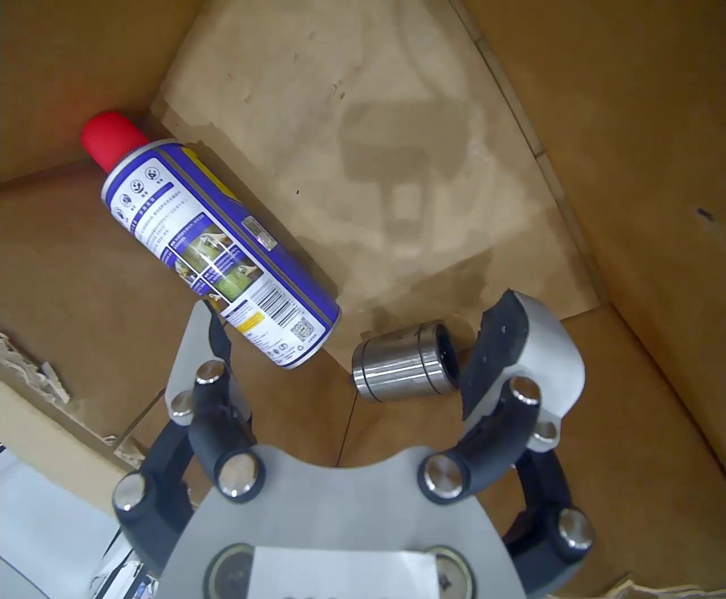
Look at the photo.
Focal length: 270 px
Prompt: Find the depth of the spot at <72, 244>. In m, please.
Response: Roughly 0.149 m.

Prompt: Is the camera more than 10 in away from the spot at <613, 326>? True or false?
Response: false

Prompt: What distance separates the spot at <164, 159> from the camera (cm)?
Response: Its depth is about 14.6 cm.

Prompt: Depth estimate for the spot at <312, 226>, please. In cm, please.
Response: The camera is 19.7 cm from the spot at <312, 226>.

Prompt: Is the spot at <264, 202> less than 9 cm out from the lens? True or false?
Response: false

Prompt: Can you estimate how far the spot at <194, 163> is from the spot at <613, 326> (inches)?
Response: I get 10.8 in.

